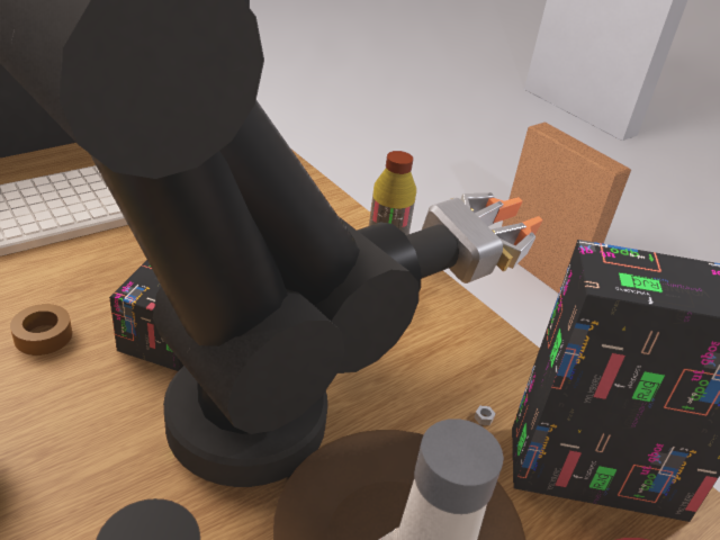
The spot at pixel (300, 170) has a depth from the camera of 49.9 cm.
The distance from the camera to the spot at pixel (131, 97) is 34.1 cm.
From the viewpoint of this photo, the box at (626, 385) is 53.1 cm away.
